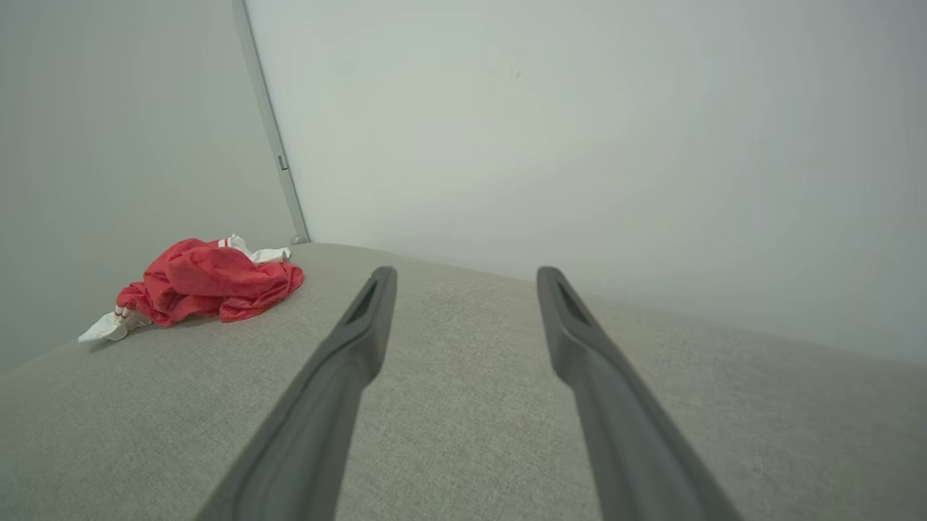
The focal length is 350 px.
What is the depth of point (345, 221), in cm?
91.5
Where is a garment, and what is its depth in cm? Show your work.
Pixel: (203, 282)
Endpoints: (180, 241), (192, 316)
Apparent size = sqrt((192 - 180)^2 + (316 - 241)^2) = 76 px
Actual size ≈ 8.6 cm
Distance from the camera = focal length * actual size / apparent size = 350 * 8.6 / 76 = 39.6 cm
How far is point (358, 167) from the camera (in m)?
0.812
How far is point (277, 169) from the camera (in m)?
0.926
